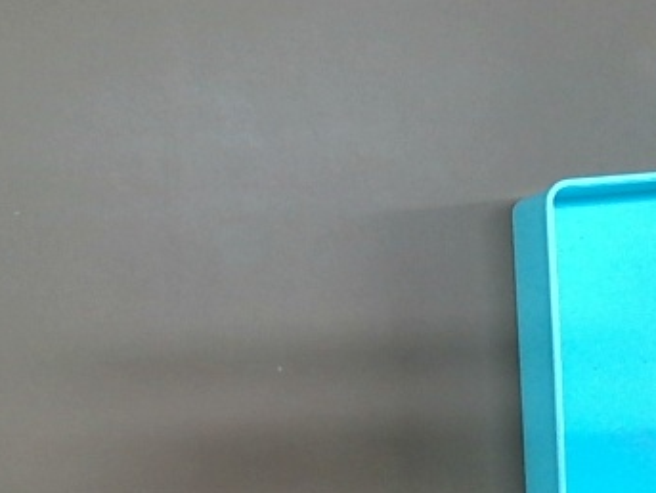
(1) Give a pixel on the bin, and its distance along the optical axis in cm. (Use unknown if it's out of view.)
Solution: <536, 398>, 54.0cm
